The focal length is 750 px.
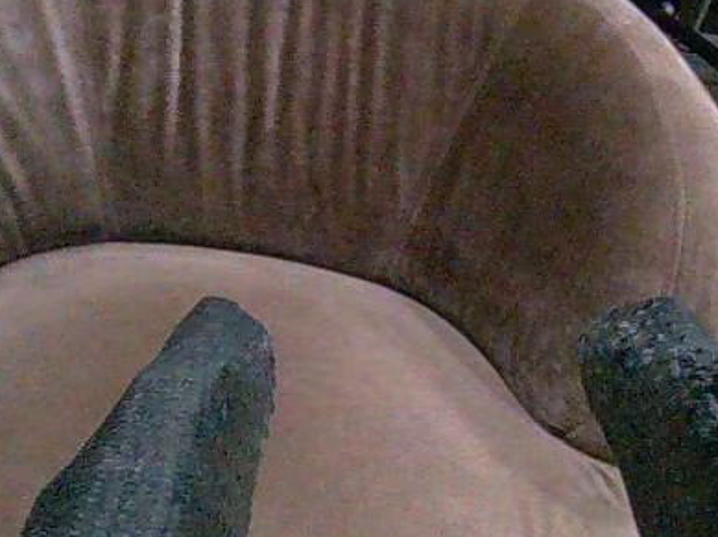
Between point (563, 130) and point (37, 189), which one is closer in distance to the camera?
point (563, 130)

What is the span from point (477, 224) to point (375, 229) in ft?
0.384

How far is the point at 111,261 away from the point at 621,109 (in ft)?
1.645

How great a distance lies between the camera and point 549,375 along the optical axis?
25.79 inches

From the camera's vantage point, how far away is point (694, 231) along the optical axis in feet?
1.900

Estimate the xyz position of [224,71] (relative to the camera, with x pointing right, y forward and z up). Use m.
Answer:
(-0.131, 0.738, 0.192)

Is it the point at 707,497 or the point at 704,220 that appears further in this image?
the point at 704,220

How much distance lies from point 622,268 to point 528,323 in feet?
0.363

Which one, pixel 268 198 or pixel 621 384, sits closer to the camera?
pixel 621 384

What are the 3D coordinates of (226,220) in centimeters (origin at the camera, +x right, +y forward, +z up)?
(-13.9, 78.9, 5.0)

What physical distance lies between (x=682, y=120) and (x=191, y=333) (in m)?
0.612

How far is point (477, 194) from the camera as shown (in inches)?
28.06

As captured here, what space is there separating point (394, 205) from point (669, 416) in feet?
2.258

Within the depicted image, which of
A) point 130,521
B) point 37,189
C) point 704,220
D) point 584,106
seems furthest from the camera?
point 37,189

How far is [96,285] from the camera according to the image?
2.334 ft

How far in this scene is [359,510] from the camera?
0.536 m

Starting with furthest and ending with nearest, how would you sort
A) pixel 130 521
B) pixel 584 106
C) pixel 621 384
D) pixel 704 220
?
pixel 584 106 → pixel 704 220 → pixel 621 384 → pixel 130 521

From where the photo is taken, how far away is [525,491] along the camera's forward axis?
1.960 feet

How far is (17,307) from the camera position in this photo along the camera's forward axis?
0.670 m

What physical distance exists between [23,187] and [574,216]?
1.659 feet

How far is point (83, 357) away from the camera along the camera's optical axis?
61.5 centimetres

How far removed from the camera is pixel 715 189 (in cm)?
59.2

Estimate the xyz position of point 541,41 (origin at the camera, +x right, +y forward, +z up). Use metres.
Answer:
(0.168, 0.688, 0.208)
